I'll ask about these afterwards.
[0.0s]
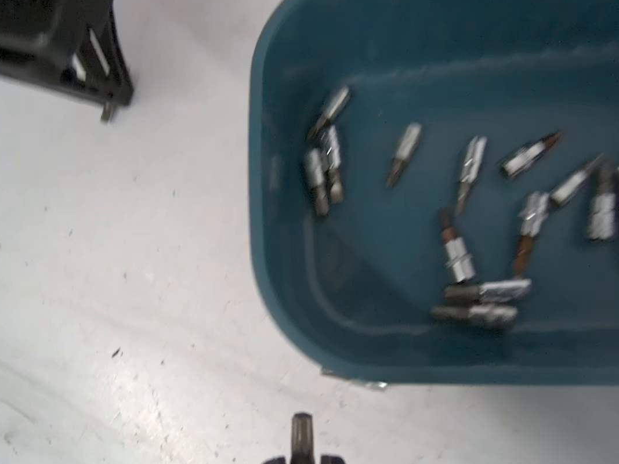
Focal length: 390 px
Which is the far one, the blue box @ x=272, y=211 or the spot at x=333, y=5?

The spot at x=333, y=5.

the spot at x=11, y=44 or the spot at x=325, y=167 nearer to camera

The spot at x=11, y=44.

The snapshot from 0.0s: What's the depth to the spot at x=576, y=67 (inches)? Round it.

8in.

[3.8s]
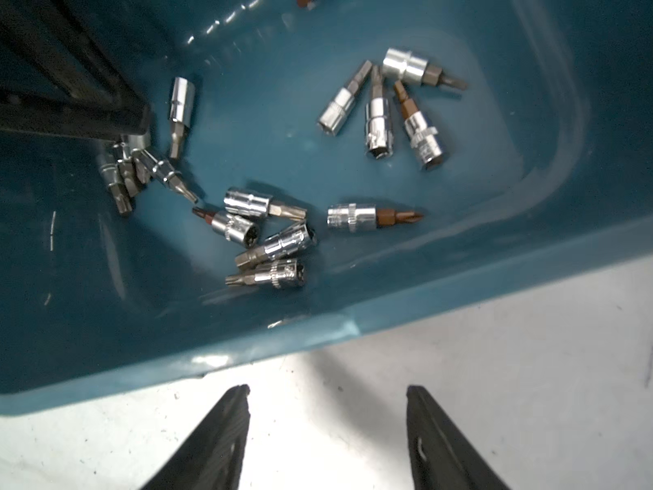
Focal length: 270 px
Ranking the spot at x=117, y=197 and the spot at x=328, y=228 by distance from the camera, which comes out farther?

The spot at x=117, y=197.

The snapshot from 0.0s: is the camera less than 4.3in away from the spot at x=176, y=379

No.

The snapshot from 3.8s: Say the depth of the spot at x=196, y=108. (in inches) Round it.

6in.

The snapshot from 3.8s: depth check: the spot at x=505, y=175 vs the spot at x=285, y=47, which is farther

The spot at x=285, y=47.

